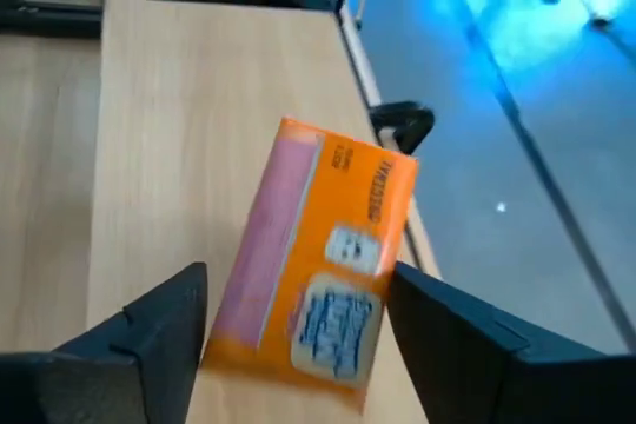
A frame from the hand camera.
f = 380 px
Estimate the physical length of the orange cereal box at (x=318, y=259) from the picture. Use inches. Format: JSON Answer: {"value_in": 2.7}
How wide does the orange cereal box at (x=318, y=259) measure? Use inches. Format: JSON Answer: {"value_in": 1.6}
